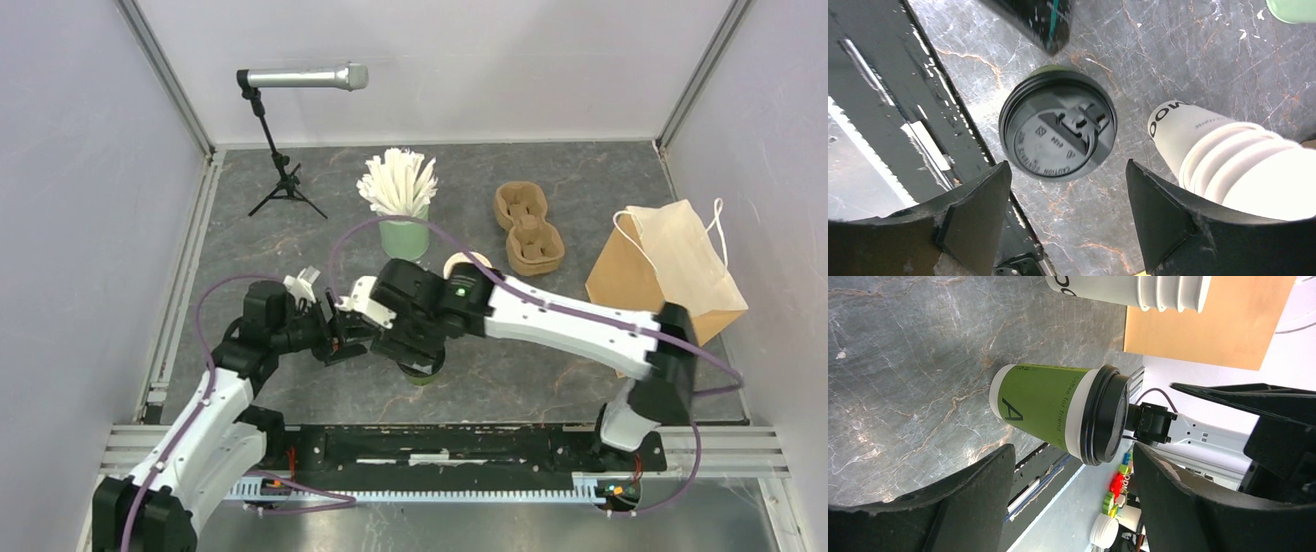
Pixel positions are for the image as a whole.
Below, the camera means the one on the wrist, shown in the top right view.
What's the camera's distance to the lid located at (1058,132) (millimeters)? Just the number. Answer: 176
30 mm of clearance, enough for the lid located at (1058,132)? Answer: No.
